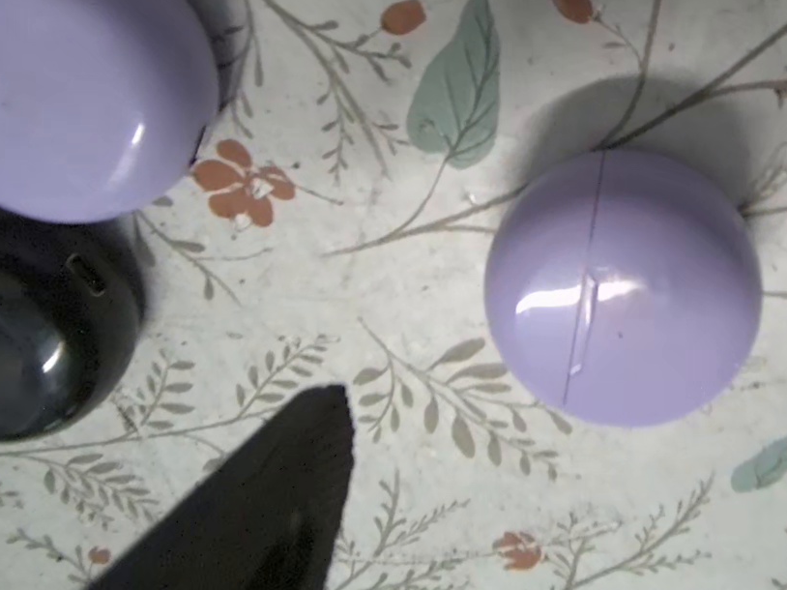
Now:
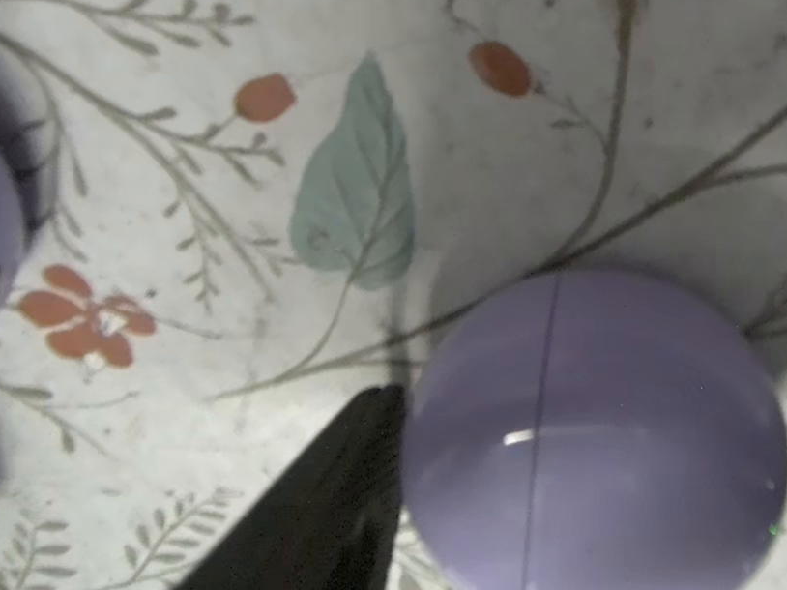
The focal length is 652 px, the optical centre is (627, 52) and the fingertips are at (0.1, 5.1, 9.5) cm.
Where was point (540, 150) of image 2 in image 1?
[594, 64]
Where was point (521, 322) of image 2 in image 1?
[578, 178]
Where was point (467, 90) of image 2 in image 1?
[547, 17]
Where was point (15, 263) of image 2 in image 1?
[211, 129]
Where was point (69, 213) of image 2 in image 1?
[245, 99]
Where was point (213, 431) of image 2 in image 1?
[323, 284]
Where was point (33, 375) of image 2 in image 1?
[193, 231]
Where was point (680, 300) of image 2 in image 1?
[692, 176]
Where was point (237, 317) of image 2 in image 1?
[358, 187]
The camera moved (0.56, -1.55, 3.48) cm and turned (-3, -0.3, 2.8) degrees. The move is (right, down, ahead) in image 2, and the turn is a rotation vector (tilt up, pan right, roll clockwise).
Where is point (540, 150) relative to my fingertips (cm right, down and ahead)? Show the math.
Match in image 1: (594, 64)
Lens distortion: small
With the camera's turn undone = (594, 64) rotated by (3, 0.3, -2.8) degrees = (597, 31)
Parallax in y = 31 - 150 = -119 px
Pixels from centre = 31 - 52 = -21 px
Depth = (focal length * move down - pixels from centre * move ahead) / parallax = (652 * (-1.55) - (-21) * 3.48) / (-119) = (-1010.6 - (-73.08)) / (-119) = -937.52 / (-119) = 7.9 cm
Right of the camera = (x - centre x) * depth / focal length = (540 - 627) * 7.9 / 652 = -1.1 cm
Down from the camera = (y - centre y) * depth / focal length = (150 - 52) * 7.9 / 652 = 1.2 cm
From the fingertips = (right, down, depth) - fingertips = (-1.1, 1.2, 7.9) - (0.1, 5.1, 9.5) = (-1.2, -3.9, -1.6) cm
Is that point where the fingertips would close? no
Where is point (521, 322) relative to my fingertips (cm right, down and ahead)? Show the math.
Match in image 1: (578, 178)
Lens distortion: small
With the camera's turn undone = (578, 178) rotated by (3, 0.3, -2.8) degrees = (587, 145)
Parallax in y = 145 - 322 = -177 px
Pixels from centre = 145 - 52 = 93 px
Depth = (focal length * move down - pixels from centre * move ahead) / parallax = (652 * (-1.55) - 93 * 3.48) / (-177) = (-1010.6 - 323.64) / (-177) = -1334.24 / (-177) = 7.5 cm
Right of the camera ~ -1.2 cm
Down from the camera ~ 2.9 cm
From the fingertips = (right, down, depth) - fingertips = (-1.2, 2.9, 7.5) - (0.1, 5.1, 9.5) = (-1.3, -2.2, -2.0) cm
Is that point where the fingertips would close? no
